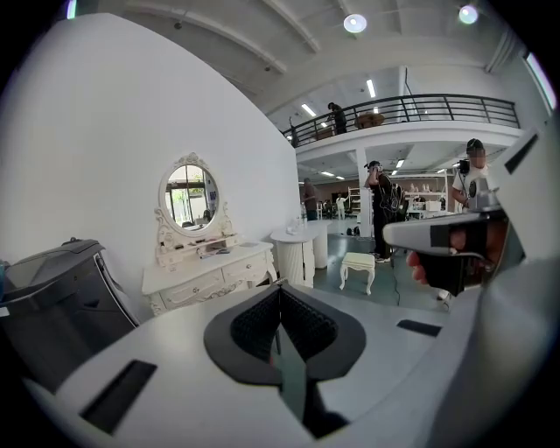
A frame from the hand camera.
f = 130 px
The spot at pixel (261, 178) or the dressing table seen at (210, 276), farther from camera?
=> spot at pixel (261, 178)
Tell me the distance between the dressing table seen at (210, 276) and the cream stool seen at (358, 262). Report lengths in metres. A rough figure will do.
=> 1.5
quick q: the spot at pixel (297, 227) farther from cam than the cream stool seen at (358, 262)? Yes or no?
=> Yes.
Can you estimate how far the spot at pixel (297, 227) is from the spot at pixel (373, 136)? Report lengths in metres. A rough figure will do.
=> 3.0
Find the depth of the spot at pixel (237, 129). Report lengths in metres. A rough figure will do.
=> 1.2
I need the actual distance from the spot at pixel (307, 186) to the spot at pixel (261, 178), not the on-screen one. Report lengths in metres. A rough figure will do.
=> 1.9
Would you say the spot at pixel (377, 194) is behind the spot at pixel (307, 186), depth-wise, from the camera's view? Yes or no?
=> No.
